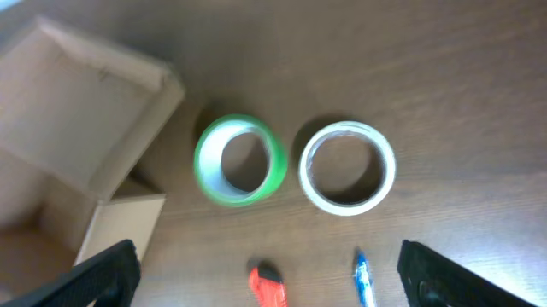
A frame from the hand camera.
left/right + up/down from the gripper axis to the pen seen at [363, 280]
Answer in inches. 3.7 inches right, 6.6 inches down
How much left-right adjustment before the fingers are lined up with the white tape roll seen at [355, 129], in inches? 3.3 inches right
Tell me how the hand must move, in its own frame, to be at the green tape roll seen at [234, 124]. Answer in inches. 1.6 inches left, 1.0 inches down, 8.2 inches forward
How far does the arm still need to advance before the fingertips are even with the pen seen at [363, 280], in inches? 5.2 inches
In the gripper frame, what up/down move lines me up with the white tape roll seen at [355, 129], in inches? 0.9 inches down
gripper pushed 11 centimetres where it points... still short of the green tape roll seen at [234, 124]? yes
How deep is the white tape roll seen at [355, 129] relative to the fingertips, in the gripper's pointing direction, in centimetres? 19.2 centimetres
